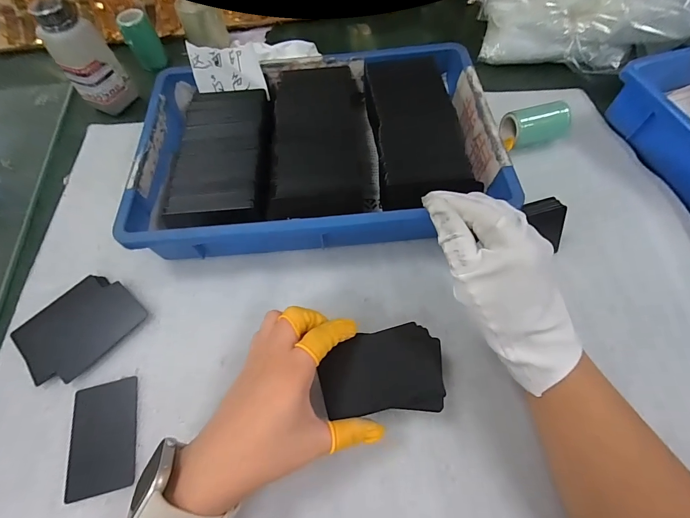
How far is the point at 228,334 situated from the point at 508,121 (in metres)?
0.383

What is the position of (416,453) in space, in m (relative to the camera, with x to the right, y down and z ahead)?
(0.058, 0.156, 0.269)

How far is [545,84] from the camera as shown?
47.1cm

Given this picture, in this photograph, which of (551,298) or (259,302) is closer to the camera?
(551,298)

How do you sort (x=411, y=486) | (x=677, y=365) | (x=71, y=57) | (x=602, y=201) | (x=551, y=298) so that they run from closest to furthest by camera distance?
(x=551, y=298)
(x=411, y=486)
(x=677, y=365)
(x=602, y=201)
(x=71, y=57)

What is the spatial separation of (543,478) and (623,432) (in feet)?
0.212

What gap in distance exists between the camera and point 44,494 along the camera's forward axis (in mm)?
260

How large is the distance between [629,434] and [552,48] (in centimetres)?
45.8

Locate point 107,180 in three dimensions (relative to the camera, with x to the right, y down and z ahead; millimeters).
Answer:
(-303, -100, 428)

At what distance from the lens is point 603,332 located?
0.310 metres

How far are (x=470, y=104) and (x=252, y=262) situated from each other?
29.5 centimetres

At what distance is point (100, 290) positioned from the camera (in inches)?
13.08

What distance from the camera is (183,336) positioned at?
0.314 m

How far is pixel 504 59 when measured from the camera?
1.519 ft

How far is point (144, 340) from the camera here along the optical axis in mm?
316

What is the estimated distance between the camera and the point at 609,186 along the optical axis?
0.359 meters

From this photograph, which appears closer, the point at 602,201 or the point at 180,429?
the point at 180,429

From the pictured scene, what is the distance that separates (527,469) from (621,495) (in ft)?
0.179

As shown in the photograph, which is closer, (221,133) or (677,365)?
(677,365)

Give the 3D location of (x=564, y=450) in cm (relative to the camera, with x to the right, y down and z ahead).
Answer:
(15.8, 13.8, 24.2)

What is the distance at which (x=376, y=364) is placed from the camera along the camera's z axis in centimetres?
26.1

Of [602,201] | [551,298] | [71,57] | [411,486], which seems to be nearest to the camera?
[551,298]

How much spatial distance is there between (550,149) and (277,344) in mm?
378
